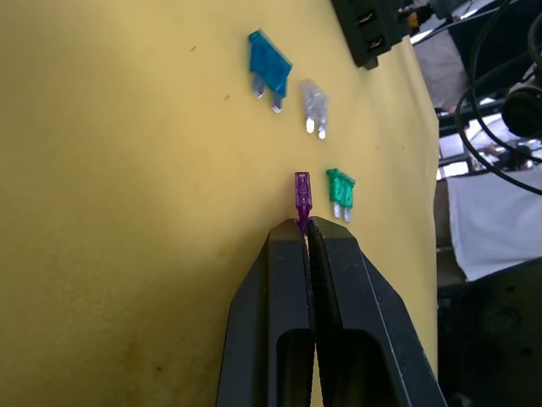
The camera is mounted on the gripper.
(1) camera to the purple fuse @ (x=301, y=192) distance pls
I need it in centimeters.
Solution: 10.3
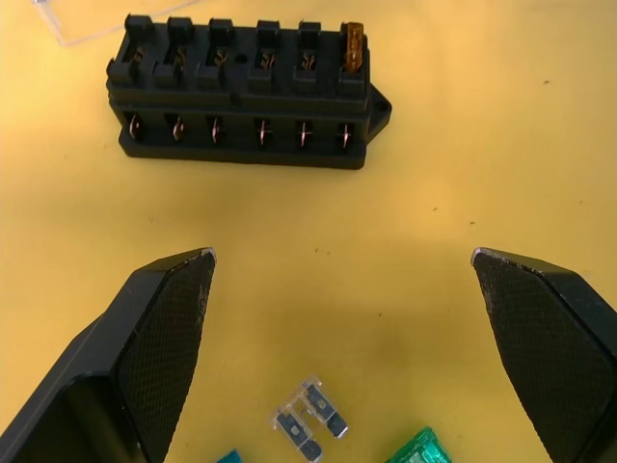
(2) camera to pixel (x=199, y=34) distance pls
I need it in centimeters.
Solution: 13.1
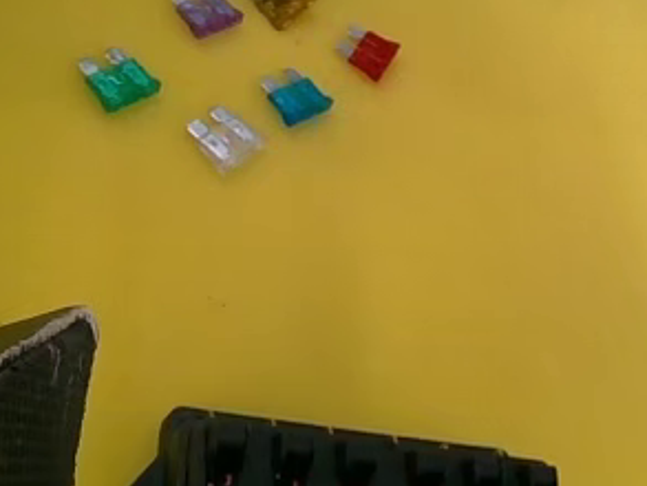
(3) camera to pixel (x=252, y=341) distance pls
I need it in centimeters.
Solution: 22.1
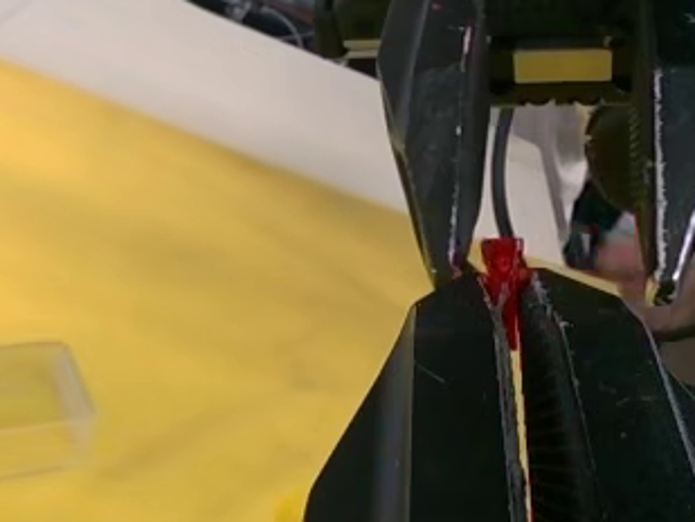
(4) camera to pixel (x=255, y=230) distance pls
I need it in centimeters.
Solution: 44.5
